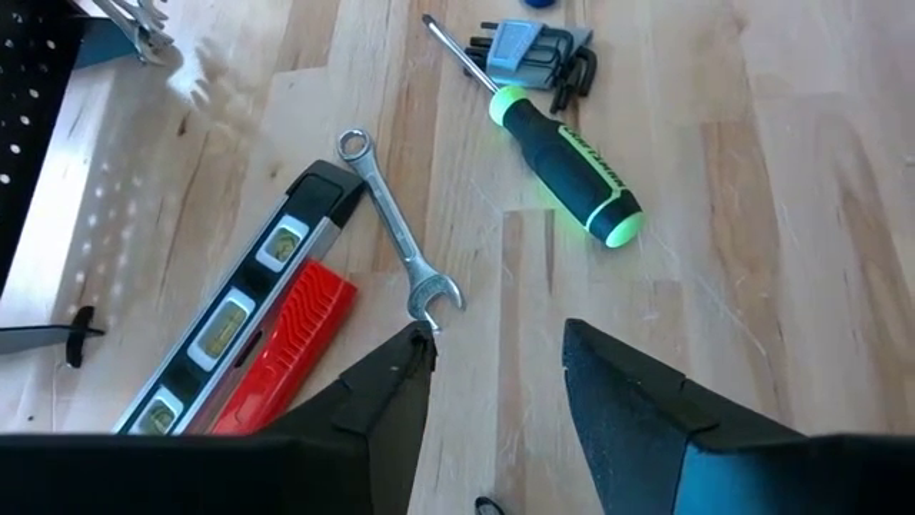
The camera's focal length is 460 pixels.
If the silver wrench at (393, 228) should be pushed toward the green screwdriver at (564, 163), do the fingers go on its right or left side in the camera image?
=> Left
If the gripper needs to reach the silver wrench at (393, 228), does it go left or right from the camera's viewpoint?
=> Left
